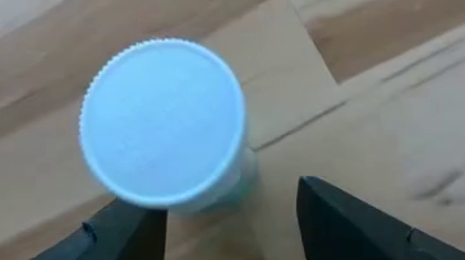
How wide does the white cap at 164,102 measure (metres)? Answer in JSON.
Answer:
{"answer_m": 0.027}
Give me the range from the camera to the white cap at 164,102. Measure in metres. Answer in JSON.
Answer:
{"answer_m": 0.066}
